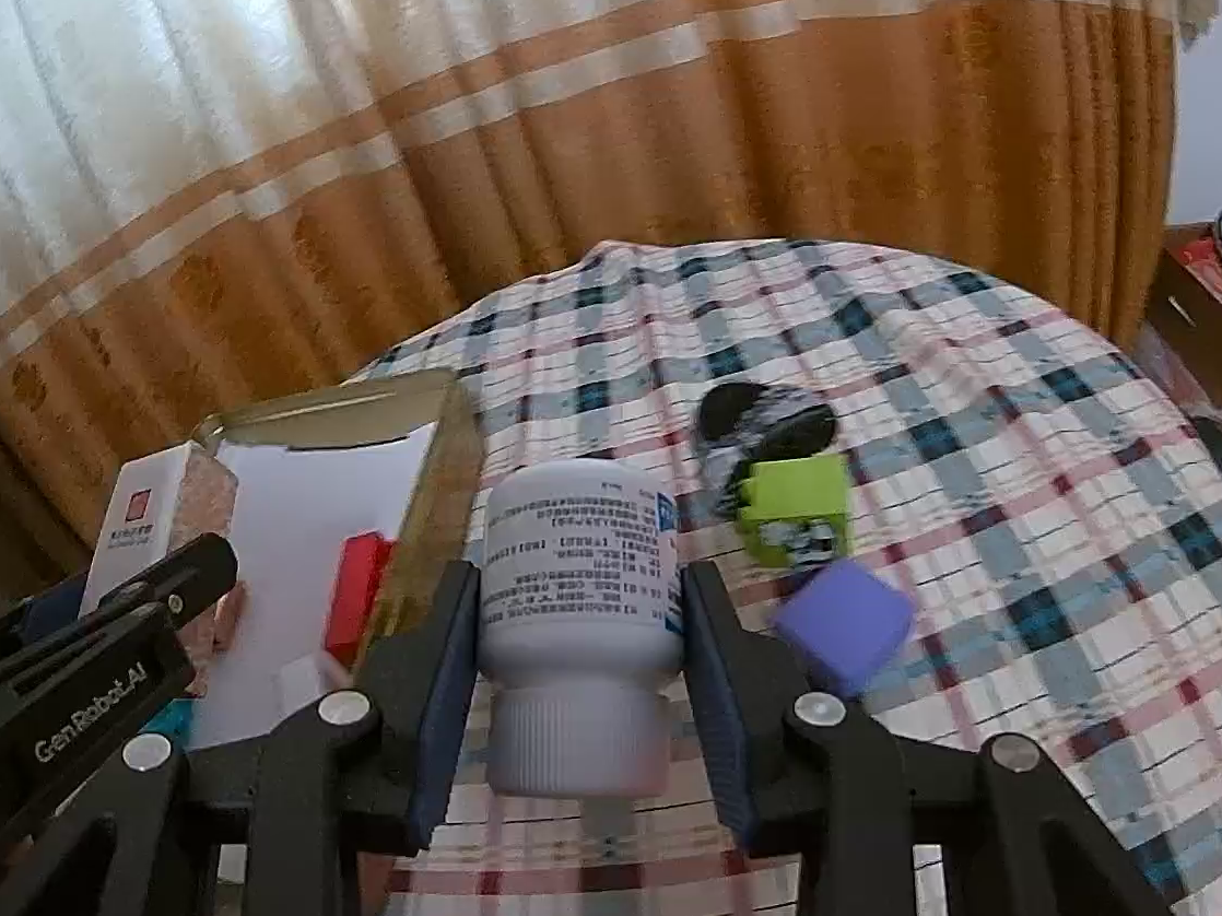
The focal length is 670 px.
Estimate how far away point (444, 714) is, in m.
0.08
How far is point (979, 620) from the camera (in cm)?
20.2
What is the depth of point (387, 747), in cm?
7.1
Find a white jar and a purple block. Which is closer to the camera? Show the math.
White jar: pixel (582, 592), depth ≈ 9.7 cm
Purple block: pixel (843, 618), depth ≈ 21.0 cm
Depths: 9.7 < 21.0
Closer: white jar
